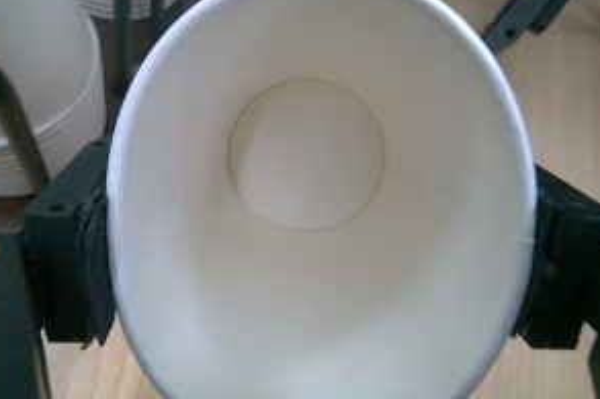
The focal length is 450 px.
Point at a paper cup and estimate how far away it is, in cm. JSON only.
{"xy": [314, 174], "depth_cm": 14.2}
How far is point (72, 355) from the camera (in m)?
0.175
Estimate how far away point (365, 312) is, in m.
0.094
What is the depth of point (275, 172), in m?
0.144
